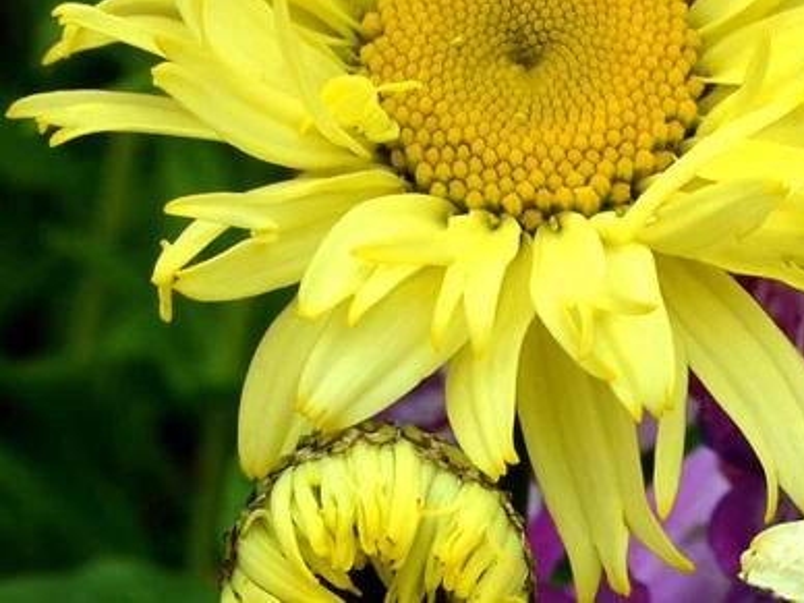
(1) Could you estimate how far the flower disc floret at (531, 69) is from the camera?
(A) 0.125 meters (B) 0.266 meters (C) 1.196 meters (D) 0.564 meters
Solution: B
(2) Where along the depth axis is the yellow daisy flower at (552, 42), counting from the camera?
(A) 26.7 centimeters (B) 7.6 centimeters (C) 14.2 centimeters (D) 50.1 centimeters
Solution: A
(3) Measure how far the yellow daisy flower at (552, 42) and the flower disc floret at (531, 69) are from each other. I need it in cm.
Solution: 0.3 centimeters
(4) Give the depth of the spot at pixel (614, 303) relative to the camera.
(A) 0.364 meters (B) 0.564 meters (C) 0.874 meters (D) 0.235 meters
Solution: D
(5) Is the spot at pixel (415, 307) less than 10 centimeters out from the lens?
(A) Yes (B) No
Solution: B
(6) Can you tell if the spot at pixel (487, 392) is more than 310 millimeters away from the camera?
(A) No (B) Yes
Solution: A
